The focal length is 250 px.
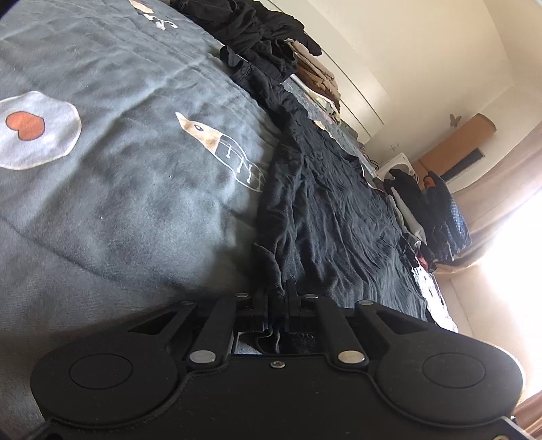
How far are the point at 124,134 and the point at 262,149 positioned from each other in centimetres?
17.7

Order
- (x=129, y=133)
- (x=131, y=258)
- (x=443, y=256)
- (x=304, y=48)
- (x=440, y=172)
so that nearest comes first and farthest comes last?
(x=131, y=258)
(x=129, y=133)
(x=443, y=256)
(x=304, y=48)
(x=440, y=172)

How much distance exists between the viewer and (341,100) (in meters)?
1.77

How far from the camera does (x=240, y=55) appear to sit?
62.8 cm

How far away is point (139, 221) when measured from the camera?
110 mm

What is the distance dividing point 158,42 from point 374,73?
76.59 inches

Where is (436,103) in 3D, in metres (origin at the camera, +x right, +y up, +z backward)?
(1.492, 1.131, -1.839)

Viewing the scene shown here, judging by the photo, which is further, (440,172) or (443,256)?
(440,172)

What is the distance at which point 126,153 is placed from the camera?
0.12 m

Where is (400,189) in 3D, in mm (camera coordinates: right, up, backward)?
(557, 154, -1045)

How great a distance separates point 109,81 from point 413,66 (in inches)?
90.96

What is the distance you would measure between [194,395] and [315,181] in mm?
323

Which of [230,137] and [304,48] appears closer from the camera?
[230,137]

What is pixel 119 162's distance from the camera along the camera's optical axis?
117 millimetres

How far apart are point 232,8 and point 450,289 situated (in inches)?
77.02

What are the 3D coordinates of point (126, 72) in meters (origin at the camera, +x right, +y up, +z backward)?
(-0.129, 0.129, -0.160)

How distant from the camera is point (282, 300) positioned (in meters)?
0.12

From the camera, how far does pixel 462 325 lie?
1.25 metres

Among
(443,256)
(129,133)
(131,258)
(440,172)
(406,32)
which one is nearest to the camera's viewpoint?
(131,258)

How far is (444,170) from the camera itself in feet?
6.22

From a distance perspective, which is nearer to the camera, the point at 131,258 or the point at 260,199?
the point at 131,258

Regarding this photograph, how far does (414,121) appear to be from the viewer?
1.96 m

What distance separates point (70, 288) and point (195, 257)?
68 mm
